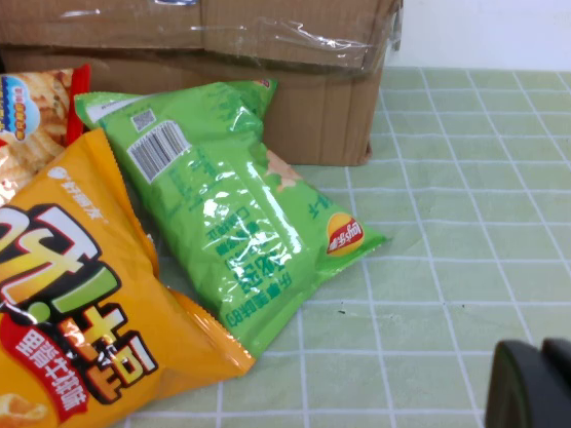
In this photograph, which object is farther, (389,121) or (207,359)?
(389,121)

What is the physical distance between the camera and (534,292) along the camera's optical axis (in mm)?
423

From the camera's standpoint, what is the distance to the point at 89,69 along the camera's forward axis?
1.367 feet

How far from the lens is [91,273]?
12.15 inches

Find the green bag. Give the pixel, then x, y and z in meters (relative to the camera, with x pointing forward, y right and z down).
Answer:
(230, 217), at (0.365, -0.033, 0.002)

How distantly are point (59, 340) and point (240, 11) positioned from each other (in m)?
0.241

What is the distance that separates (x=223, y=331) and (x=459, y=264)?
0.597ft

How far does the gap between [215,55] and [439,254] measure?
0.700 ft

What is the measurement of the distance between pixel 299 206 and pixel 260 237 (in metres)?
0.032

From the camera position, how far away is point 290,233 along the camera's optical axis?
0.370m

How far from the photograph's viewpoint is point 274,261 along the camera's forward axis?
0.365 meters

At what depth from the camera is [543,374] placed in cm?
10.0

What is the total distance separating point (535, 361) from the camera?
4.09 inches

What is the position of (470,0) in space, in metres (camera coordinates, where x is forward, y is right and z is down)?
(0.609, 0.181, -0.209)

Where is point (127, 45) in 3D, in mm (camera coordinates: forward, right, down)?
(430, -109, -117)

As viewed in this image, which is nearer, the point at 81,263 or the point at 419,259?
the point at 81,263

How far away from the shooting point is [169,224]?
0.376 metres
